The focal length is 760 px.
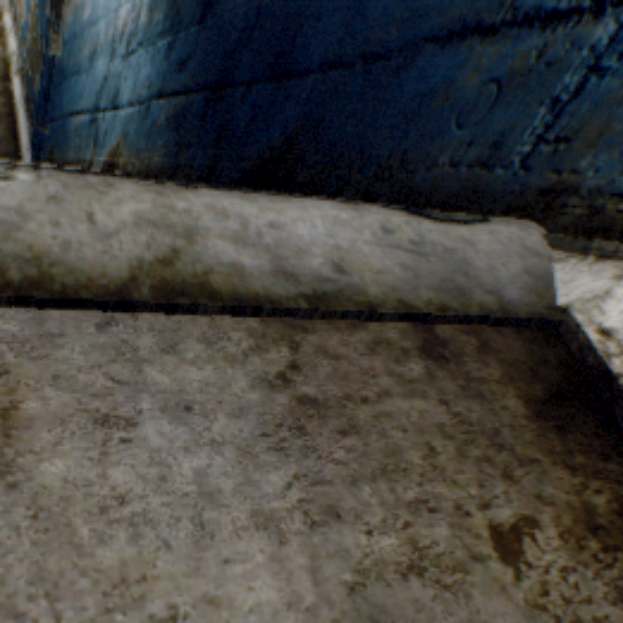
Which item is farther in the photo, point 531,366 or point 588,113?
point 588,113

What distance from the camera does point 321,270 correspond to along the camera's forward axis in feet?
3.88

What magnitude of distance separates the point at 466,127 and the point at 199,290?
898mm

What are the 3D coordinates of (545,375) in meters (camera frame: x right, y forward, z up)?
(0.34, 1.25, -0.11)

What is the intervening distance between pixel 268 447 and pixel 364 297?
33cm

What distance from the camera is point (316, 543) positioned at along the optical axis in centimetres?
86

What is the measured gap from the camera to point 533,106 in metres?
1.58

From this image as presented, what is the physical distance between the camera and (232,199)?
4.05 ft

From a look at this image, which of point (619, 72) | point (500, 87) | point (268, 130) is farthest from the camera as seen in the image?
point (268, 130)

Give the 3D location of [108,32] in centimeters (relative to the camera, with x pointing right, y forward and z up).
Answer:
(-122, 456, 161)

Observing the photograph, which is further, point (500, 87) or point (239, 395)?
point (500, 87)

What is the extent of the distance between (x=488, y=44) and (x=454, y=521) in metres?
1.09

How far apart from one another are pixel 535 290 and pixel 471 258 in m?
0.12

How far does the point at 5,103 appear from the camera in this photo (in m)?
7.62

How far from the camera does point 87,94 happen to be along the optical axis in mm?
5040

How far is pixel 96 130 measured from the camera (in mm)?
4765

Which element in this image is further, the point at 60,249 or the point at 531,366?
the point at 531,366

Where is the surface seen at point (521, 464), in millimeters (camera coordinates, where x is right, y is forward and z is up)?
(275, 1087, -214)

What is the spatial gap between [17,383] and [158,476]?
0.65 ft

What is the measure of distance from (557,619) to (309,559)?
310 millimetres

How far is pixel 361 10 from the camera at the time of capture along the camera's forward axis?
2.13 meters

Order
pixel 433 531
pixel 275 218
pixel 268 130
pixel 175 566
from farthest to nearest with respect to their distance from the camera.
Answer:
pixel 268 130 > pixel 275 218 > pixel 433 531 > pixel 175 566

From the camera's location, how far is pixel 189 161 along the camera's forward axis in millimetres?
3234
